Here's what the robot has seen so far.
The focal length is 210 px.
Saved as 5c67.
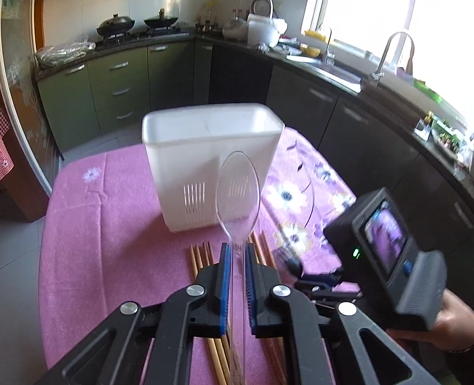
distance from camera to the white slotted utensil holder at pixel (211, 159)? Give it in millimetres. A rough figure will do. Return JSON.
{"result_mm": 208}
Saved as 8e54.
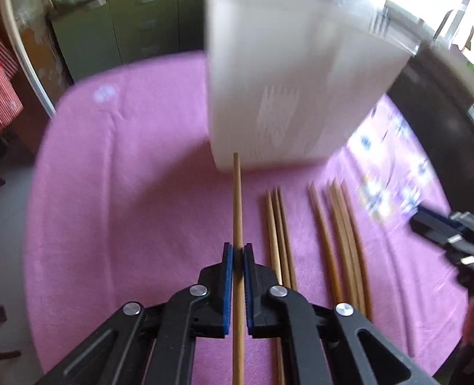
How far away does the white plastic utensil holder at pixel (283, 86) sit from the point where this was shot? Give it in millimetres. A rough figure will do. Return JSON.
{"result_mm": 115}
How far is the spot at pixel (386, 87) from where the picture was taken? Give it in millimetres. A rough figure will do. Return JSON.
{"result_mm": 117}
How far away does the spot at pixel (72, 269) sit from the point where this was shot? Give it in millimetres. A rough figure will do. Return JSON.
{"result_mm": 146}
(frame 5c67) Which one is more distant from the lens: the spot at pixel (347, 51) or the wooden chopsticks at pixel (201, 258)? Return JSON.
{"result": "spot at pixel (347, 51)"}
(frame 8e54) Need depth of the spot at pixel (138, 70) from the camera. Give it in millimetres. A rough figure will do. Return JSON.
{"result_mm": 281}
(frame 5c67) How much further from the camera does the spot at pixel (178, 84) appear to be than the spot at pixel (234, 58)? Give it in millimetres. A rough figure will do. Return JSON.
{"result_mm": 464}
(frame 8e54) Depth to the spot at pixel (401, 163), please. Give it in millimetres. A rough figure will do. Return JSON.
{"result_mm": 252}
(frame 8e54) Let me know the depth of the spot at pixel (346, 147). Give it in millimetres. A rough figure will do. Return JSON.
{"result_mm": 245}
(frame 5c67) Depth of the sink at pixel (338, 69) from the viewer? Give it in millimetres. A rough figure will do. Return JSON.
{"result_mm": 1058}
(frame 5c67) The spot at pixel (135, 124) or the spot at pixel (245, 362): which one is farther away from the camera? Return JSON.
{"result": "spot at pixel (135, 124)"}
